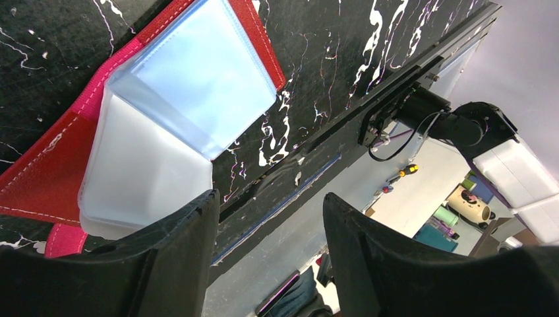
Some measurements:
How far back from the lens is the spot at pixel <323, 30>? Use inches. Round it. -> 9 in
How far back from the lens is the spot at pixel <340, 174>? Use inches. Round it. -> 19 in
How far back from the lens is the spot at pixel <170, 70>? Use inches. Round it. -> 6 in
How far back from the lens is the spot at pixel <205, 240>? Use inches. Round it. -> 5 in
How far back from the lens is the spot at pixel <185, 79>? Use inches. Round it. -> 6 in
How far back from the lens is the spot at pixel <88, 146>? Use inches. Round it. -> 5 in
